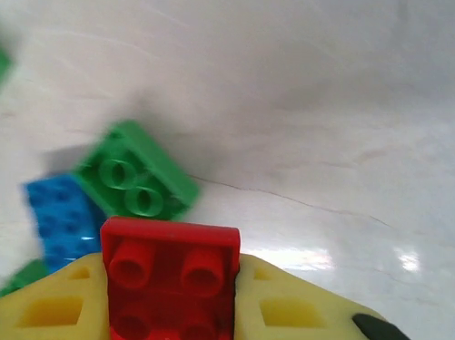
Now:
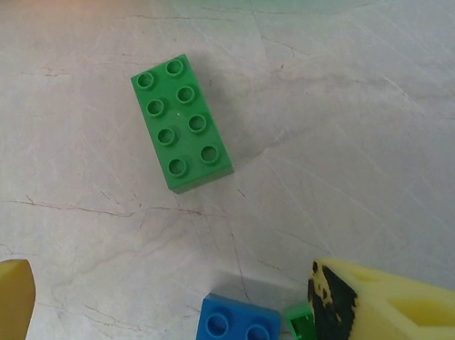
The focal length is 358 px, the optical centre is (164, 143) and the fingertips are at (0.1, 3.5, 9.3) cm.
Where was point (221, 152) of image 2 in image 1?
out of view
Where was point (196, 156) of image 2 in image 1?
out of view
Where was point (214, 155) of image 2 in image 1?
out of view
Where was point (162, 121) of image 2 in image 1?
out of view
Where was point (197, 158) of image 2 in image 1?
out of view
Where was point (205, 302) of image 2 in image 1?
[26, 186]
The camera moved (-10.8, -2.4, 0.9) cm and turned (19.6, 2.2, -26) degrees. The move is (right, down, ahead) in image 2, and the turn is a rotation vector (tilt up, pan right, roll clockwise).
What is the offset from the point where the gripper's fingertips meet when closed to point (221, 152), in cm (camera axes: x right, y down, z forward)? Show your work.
In image 1: out of view, so can't triangulate
Estimated depth: about 16.5 cm
Right of the camera = (x - centre x) * depth / focal length = (221 - 164) * 16.5 / 358 = 2.6 cm
Down from the camera = (y - centre y) * depth / focal length = (152 - 143) * 16.5 / 358 = 0.4 cm
Offset = (right, down, depth) - fingertips = (2.6, 0.4, 16.5) - (0.1, 3.5, 9.3) = (2.5, -3.1, 7.2) cm
Is that point where the fingertips would close? no
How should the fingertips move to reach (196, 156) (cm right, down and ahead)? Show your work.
In image 1: out of view, so can't triangulate
Estimated depth: about 16.7 cm
Right of the camera = (x - centre x) * depth / focal length = (196 - 164) * 16.7 / 358 = 1.5 cm
Down from the camera = (y - centre y) * depth / focal length = (156 - 143) * 16.7 / 358 = 0.6 cm
Offset = (right, down, depth) - fingertips = (1.5, 0.6, 16.7) - (0.1, 3.5, 9.3) = (1.4, -2.9, 7.4) cm
Is that point where the fingertips would close? no
